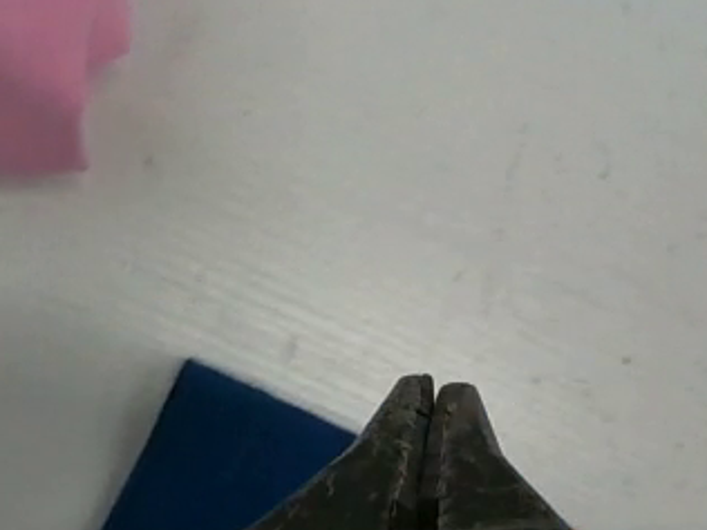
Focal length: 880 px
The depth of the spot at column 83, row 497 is 241 mm.
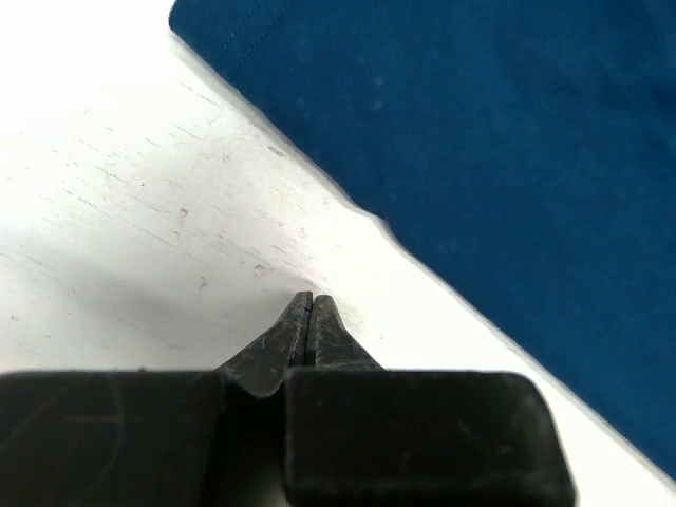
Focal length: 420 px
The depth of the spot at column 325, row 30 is 138 mm.
